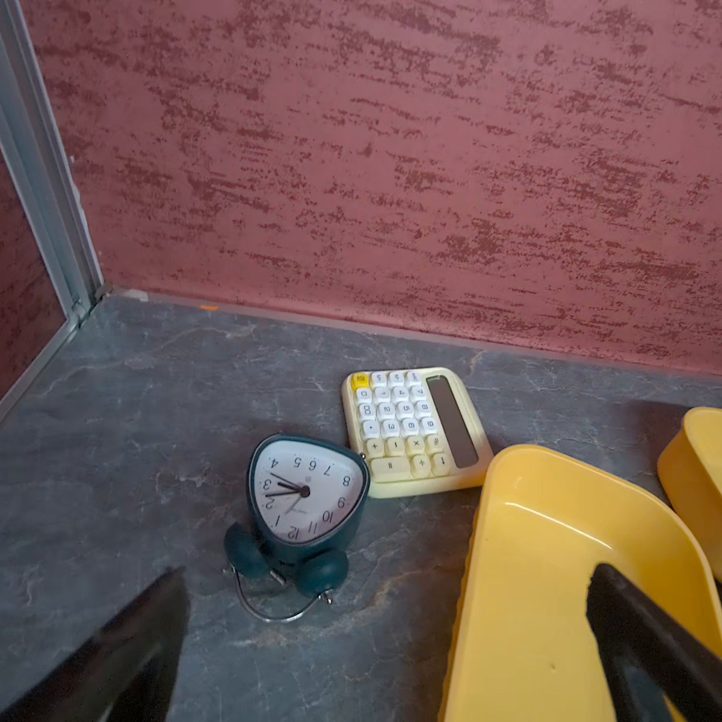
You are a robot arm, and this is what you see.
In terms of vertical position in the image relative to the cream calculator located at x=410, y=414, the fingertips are further down.
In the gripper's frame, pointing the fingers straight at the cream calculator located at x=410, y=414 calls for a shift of 2cm right and 13cm down.
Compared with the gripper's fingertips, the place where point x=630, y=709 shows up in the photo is lower.
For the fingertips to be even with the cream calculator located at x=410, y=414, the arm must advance 25cm.
